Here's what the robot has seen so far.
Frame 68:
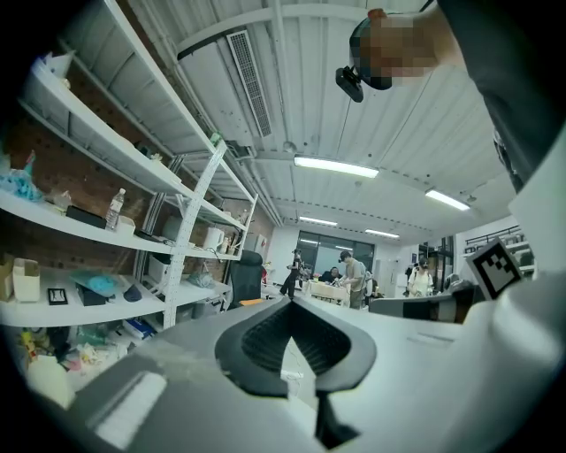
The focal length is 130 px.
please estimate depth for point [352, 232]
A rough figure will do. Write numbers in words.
Four hundred seventy centimetres.
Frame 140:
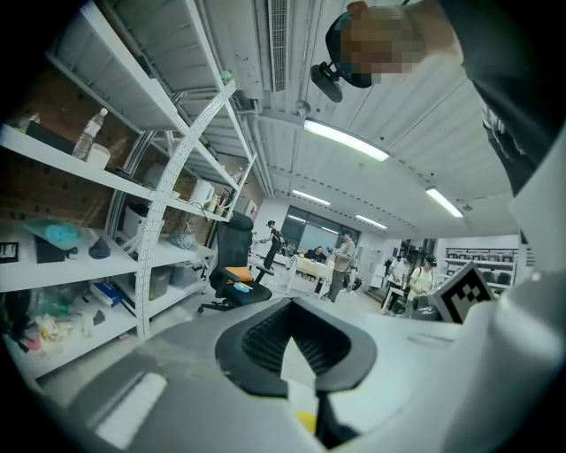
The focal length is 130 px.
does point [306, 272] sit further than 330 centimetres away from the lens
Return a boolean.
False
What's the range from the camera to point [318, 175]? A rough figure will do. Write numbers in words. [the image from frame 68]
Two hundred forty-nine centimetres.
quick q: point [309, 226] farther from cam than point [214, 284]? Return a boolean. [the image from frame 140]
True
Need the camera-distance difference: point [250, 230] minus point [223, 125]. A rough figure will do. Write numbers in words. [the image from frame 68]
One hundred ninety-nine centimetres.
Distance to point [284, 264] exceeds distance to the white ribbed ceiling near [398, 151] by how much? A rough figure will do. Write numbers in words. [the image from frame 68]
Three hundred thirty-six centimetres.
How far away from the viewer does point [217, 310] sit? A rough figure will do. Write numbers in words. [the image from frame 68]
One hundred forty-two centimetres.
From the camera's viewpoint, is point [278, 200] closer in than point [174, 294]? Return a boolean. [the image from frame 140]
False
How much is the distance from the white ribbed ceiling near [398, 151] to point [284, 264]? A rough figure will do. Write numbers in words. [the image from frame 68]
Four hundred forty-four centimetres.
